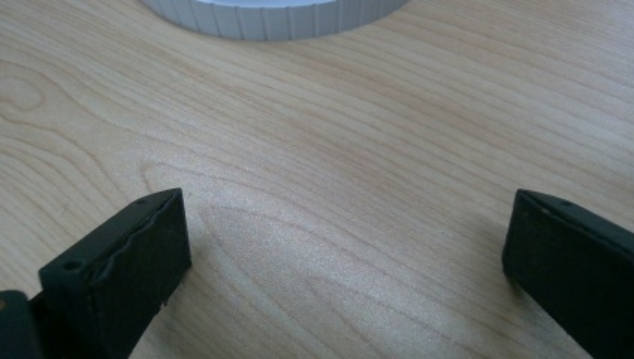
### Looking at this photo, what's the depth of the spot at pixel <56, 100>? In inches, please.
Roughly 4.9 inches.

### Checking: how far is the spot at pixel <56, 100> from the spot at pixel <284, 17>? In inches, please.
Around 3.7 inches.

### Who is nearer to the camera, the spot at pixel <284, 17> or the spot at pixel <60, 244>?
The closer one is the spot at pixel <60, 244>.

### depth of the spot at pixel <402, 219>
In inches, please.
The camera is 4.0 inches from the spot at pixel <402, 219>.

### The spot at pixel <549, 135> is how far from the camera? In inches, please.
About 4.5 inches from the camera.

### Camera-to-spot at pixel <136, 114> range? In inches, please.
Roughly 4.7 inches.

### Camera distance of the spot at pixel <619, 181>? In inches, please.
It's about 4.2 inches away.

